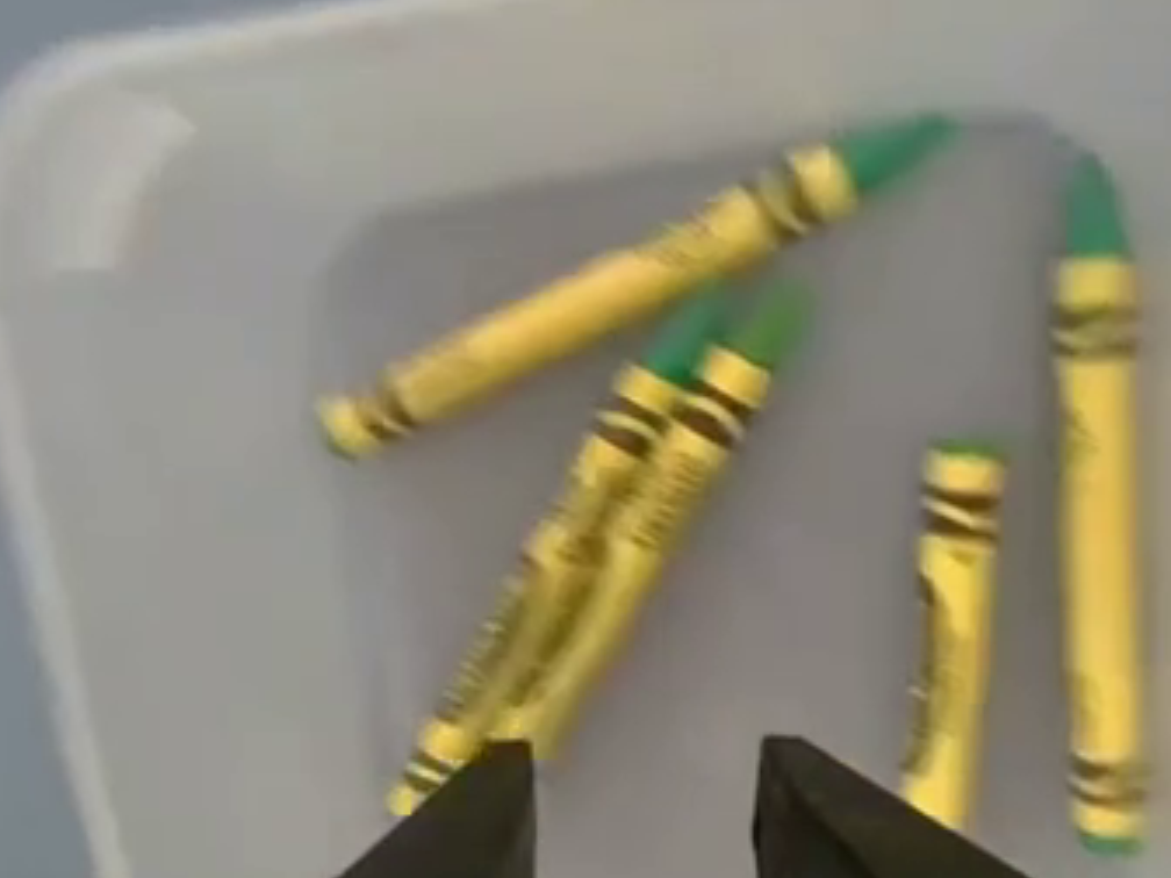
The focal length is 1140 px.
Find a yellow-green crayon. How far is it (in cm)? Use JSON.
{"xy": [834, 172], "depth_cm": 14.2}
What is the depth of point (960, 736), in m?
0.16
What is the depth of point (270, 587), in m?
0.18
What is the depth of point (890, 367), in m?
0.15
